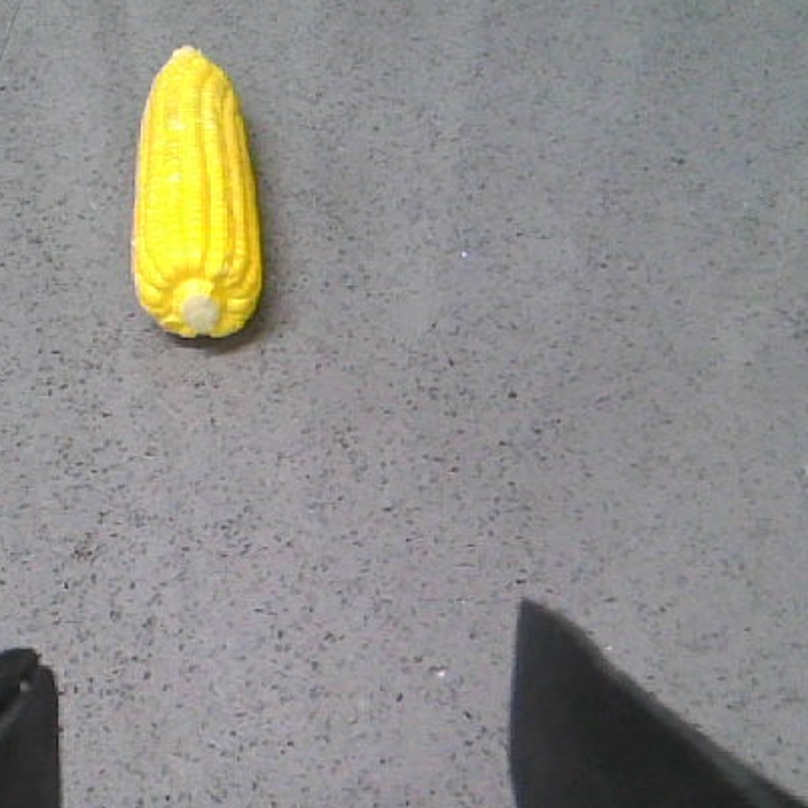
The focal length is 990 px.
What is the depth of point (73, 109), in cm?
49.4
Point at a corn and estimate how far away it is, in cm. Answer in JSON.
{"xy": [193, 244], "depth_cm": 36.2}
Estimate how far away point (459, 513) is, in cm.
34.2
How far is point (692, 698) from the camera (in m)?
0.299
